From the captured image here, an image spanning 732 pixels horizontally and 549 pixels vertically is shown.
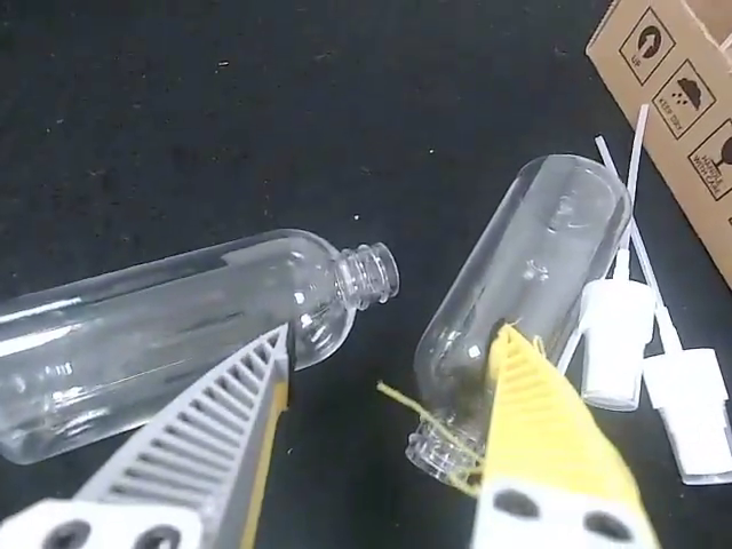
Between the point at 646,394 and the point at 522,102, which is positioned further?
the point at 522,102

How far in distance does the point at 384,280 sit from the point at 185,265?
5.9 centimetres

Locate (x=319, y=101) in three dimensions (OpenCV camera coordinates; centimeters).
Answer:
(-1.5, -7.4, 23.1)

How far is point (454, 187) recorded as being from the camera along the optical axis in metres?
0.216

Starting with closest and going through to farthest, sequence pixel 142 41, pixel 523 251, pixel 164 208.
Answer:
pixel 523 251
pixel 164 208
pixel 142 41

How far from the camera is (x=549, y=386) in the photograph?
0.348ft

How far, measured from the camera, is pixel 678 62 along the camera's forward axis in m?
0.212

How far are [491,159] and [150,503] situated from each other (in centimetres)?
19.2

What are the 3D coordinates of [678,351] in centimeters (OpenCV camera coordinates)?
(11.2, 2.9, 18.0)

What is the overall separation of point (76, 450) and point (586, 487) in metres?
0.138

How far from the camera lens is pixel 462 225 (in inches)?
8.15

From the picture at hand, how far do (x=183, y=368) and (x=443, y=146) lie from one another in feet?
0.474

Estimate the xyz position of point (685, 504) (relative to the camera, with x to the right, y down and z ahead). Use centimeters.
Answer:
(10.6, 7.6, 16.5)

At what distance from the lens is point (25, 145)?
20.2 centimetres

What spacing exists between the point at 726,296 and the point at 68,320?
9.17 inches

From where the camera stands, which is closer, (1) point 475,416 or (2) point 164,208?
(1) point 475,416

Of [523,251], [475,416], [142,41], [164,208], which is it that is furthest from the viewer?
[142,41]

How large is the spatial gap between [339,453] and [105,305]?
0.081m

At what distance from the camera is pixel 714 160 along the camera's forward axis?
0.670 feet

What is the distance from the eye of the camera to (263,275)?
0.150m

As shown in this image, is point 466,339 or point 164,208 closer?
point 466,339

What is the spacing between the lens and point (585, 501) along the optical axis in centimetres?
7.6

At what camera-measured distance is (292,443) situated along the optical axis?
16.1cm
